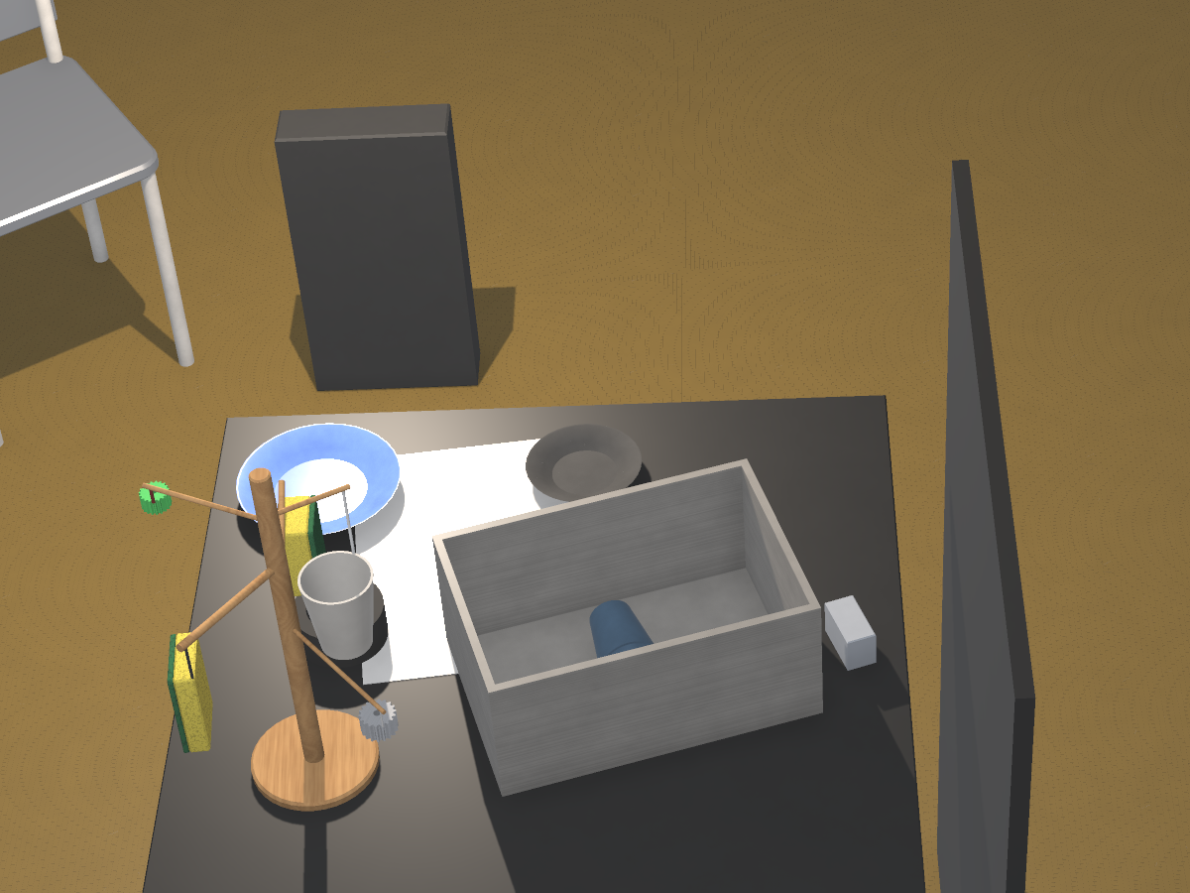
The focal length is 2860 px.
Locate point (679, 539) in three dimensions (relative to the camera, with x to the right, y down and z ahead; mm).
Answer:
(100, 110, 3385)

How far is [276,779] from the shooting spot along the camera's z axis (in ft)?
10.602

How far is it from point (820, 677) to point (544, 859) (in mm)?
376

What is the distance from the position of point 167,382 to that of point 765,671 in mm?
2264

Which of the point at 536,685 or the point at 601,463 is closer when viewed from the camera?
the point at 536,685

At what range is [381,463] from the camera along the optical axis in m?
3.612

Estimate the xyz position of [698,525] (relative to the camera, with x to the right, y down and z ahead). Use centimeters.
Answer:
(12.2, 9.3, 337.9)

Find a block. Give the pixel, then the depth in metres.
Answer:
(850, 632), 3.296 metres

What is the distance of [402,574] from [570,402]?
1.640m

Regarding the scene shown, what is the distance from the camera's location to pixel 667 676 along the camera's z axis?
10.357 ft

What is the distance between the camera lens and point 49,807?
14.645 feet

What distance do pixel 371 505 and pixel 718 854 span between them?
0.704m

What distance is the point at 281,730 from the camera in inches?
129.38

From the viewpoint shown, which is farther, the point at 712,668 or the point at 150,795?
the point at 150,795

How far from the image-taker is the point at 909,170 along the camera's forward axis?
5538 mm

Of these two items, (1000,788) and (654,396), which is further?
(654,396)

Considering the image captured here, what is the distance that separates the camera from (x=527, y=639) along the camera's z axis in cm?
338.3

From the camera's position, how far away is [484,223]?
5.500 metres
